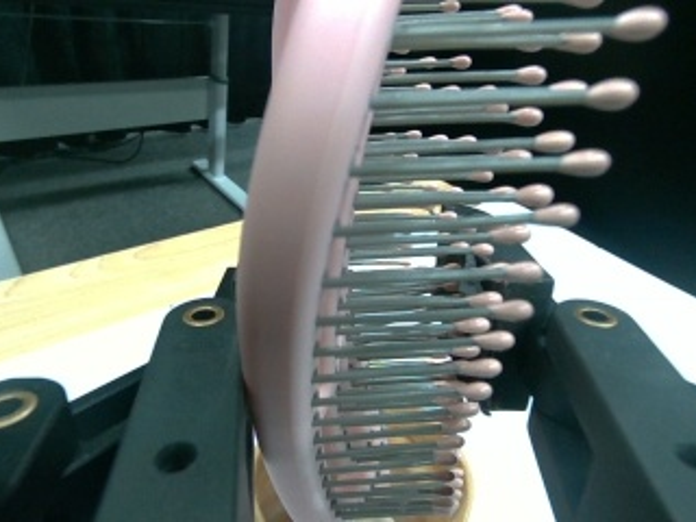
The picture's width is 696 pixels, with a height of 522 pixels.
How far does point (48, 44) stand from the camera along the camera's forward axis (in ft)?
4.453

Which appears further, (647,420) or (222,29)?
(222,29)

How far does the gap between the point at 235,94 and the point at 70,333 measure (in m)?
2.074

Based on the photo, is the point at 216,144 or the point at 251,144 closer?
the point at 216,144

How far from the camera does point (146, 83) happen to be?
1514mm

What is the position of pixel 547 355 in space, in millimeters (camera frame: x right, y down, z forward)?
(33, 16, 79)

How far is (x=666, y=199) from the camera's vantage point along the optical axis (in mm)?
734

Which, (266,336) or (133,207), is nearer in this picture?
(266,336)

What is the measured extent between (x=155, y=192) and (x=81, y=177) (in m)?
0.283

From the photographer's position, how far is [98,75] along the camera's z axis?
4.906ft

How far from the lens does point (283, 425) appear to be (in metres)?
0.067

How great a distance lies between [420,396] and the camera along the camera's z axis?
85 mm

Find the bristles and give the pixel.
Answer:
(457,483)

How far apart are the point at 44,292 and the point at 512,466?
31.6 cm

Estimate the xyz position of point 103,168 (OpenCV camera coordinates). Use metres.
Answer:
(-0.946, -0.357, 1.801)

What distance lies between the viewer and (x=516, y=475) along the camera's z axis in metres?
0.253

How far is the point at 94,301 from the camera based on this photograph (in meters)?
0.311

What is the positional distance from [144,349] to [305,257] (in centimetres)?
25.4
